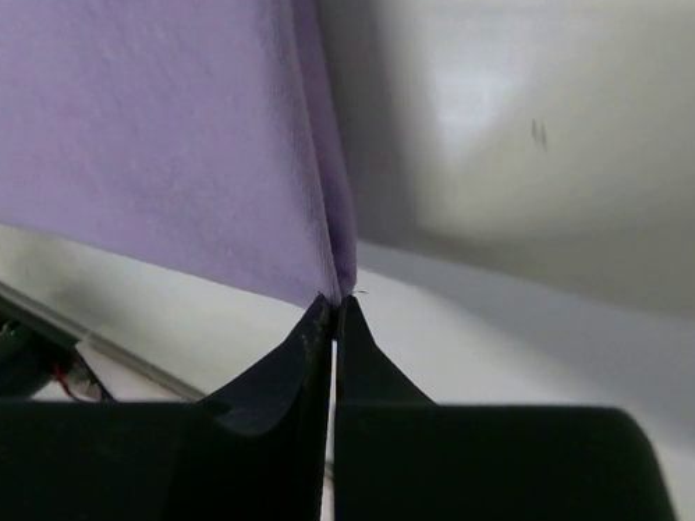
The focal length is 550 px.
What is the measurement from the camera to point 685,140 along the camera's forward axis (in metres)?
0.095

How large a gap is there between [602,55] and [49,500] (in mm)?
102

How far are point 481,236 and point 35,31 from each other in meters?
0.164

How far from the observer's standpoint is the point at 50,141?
0.710ft

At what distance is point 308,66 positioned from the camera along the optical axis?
0.132 meters

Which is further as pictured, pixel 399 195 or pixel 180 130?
pixel 180 130

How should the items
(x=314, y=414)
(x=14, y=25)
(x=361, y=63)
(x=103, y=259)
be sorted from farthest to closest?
(x=103, y=259)
(x=14, y=25)
(x=361, y=63)
(x=314, y=414)

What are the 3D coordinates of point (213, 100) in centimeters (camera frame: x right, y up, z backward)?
(-3.8, 4.5, -15.3)

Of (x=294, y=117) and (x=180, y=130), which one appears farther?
(x=180, y=130)

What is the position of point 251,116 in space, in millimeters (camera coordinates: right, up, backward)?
(-26, 39, -147)

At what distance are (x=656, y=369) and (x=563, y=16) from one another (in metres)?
0.086

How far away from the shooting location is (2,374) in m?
0.457

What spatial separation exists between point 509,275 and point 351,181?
1.94 inches

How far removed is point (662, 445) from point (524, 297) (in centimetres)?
5.4

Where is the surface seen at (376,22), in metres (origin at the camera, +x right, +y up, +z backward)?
(0.006, 0.052, -0.117)

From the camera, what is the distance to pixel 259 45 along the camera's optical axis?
5.22 inches

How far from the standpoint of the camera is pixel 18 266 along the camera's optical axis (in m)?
0.424

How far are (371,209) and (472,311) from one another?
4.1cm

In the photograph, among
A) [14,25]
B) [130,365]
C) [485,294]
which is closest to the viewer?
[485,294]

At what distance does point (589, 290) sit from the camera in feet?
0.418

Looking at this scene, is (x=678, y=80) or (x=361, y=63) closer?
(x=678, y=80)

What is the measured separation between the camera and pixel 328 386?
8.8 cm

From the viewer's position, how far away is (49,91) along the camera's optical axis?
0.199 metres
